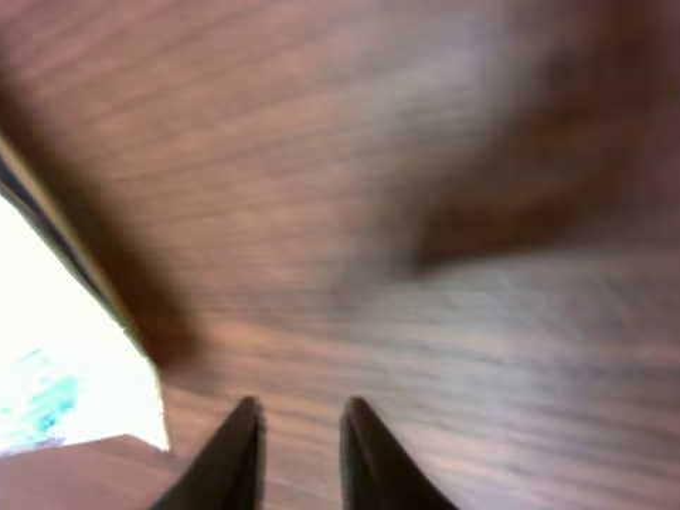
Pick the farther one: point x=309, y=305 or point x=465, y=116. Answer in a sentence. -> Comparing point x=309, y=305 with point x=465, y=116, the object at greater depth is point x=309, y=305.
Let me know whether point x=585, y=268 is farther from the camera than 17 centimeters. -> no
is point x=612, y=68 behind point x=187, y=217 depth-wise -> no
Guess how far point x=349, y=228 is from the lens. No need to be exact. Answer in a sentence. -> The depth of point x=349, y=228 is 11 centimeters.
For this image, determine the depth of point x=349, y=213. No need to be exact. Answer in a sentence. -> In camera coordinates, point x=349, y=213 has a depth of 11 centimeters.
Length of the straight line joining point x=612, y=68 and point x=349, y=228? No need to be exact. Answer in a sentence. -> The Euclidean distance from point x=612, y=68 to point x=349, y=228 measures 6 centimeters.
